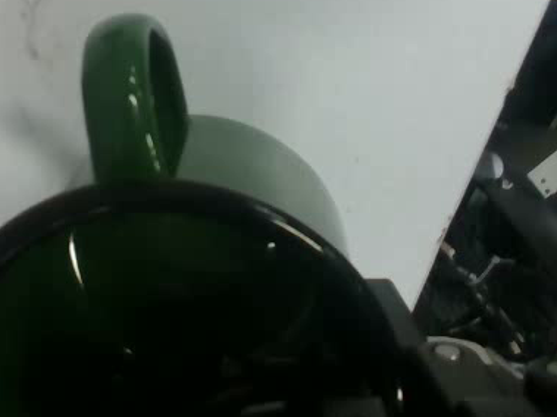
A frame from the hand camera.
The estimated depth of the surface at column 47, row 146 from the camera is 29.6 centimeters.
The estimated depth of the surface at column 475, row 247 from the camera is 69.3 centimeters.
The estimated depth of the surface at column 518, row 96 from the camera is 69.7 centimeters.
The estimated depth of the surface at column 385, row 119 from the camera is 30.9 centimeters.
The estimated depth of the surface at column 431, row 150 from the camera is 31.3 centimeters.
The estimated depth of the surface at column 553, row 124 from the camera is 70.8 centimeters.
